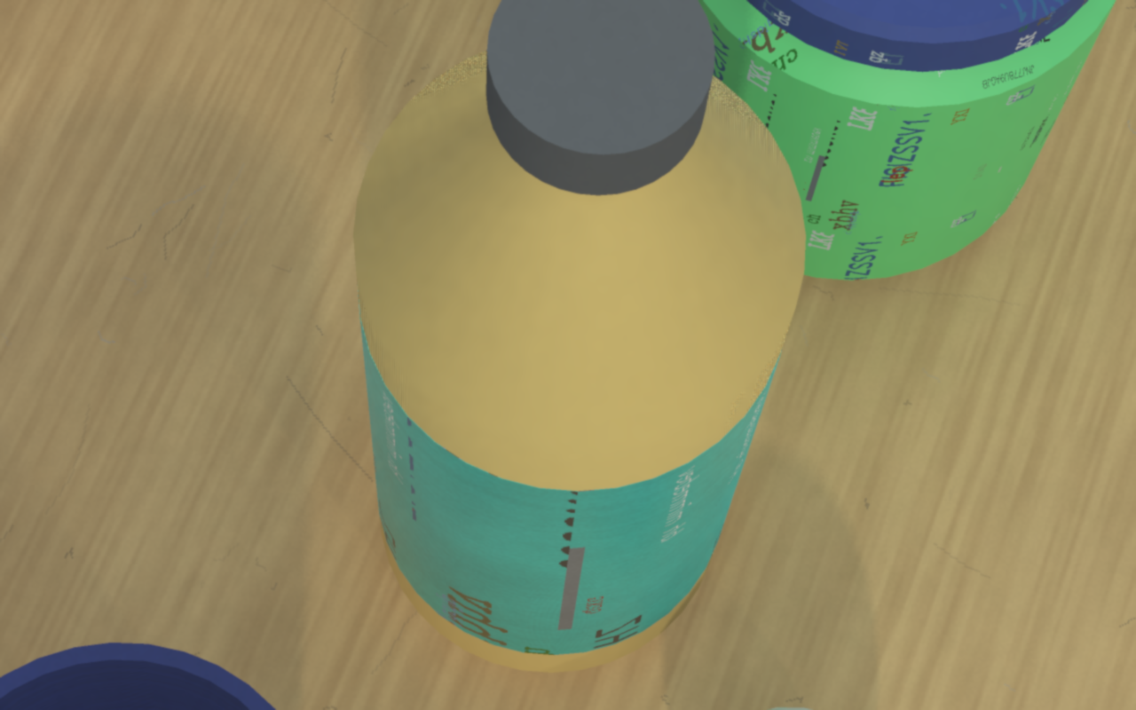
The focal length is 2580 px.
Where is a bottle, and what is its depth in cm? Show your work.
Pixel: (570, 326)
Endpoints: (362, 336), (785, 336)
Size in the image = 785 - 362 = 423 px
Real size ≈ 6.6 cm
Depth = focal length × real size / size in the image = 2580 × 6.6 / 423 = 40.3 cm
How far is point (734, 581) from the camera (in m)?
0.53
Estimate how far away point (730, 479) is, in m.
0.45
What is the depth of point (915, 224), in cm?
51.7
